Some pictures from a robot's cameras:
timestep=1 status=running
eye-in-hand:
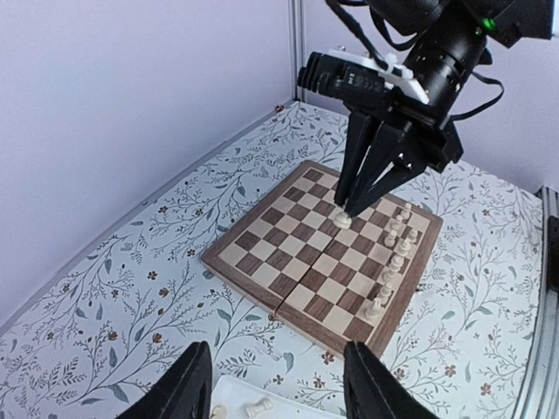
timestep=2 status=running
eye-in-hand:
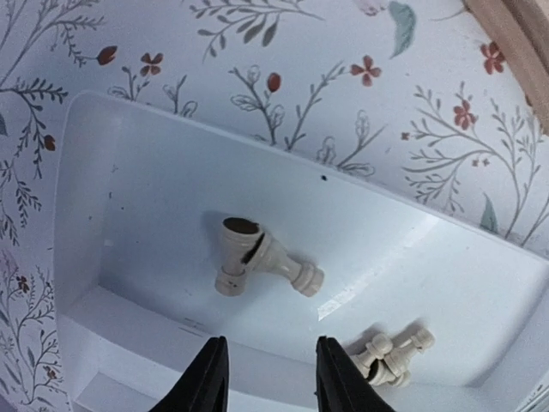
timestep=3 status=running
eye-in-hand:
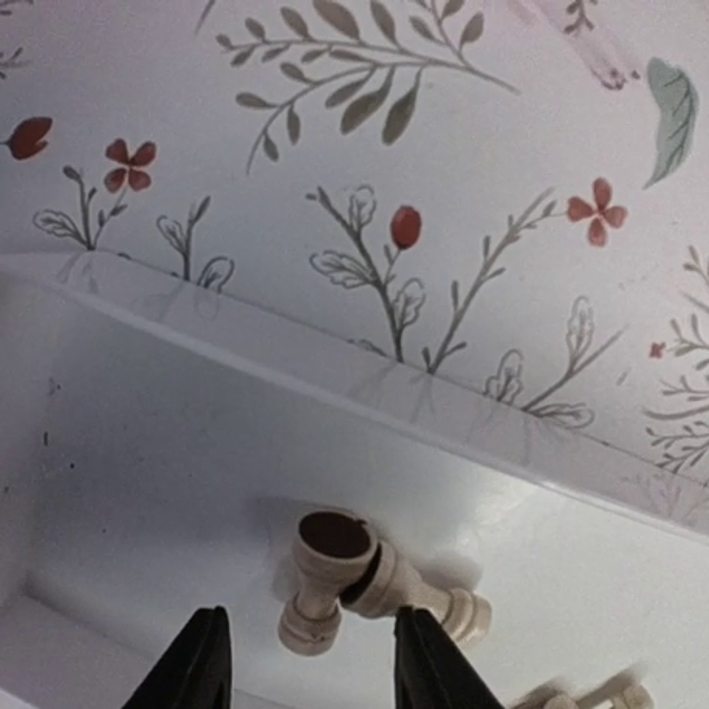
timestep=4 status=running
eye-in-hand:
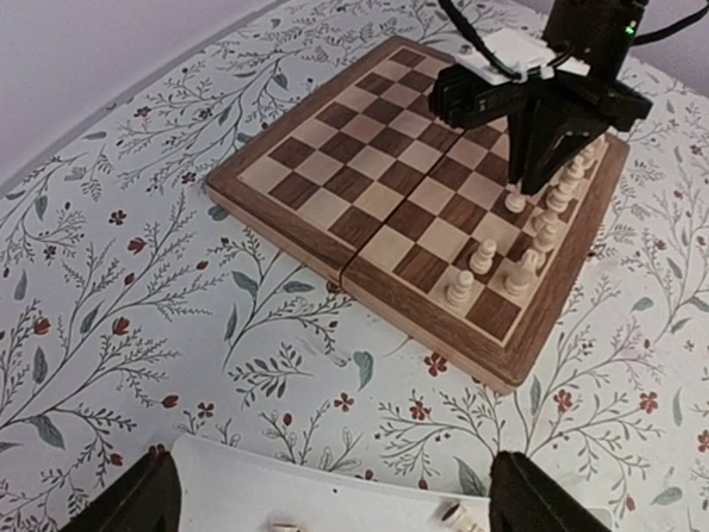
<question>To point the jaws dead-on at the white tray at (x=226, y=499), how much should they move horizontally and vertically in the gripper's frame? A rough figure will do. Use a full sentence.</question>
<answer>Centering the claw on the white tray at (x=226, y=499) means moving it 7 centimetres to the left and 17 centimetres down.</answer>
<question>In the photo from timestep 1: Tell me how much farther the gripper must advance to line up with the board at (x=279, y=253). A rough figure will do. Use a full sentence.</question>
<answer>The fingertips would draw level with the board at (x=279, y=253) after a forward move of 29 centimetres.</answer>
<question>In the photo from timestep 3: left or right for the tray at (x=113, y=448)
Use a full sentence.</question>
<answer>To bring the tool in line with the tray at (x=113, y=448), nudge it left.</answer>
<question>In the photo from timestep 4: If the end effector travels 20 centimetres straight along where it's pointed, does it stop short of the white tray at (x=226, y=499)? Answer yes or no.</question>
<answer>No</answer>
